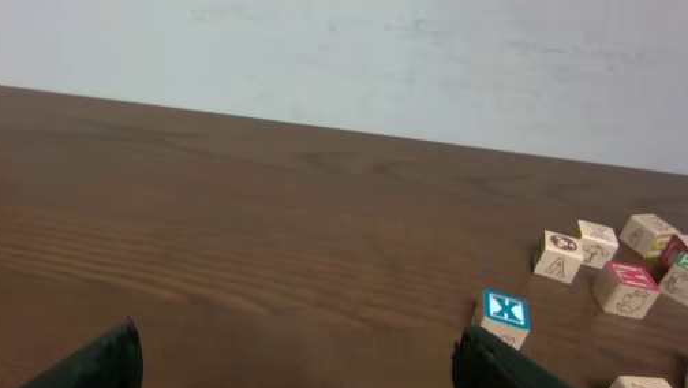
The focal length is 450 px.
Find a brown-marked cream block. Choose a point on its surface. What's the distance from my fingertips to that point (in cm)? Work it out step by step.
Where the fingertips would meet: pixel (295, 347), depth ≈ 9.5 cm
Brown-marked cream block: pixel (646, 235), depth ≈ 41.5 cm
Forward = object depth − fingertip depth = 41.5 − 9.5 = 32.0 cm
Right of the fingertips ≈ 32.9 cm
Down from the fingertips ≈ 0.9 cm
Distance = √(forward² + right² + down²) = √(32.0² + 32.9² + 0.9²) = 45.9 cm
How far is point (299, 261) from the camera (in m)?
0.37
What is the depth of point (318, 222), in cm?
42.5
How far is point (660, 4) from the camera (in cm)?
49.8
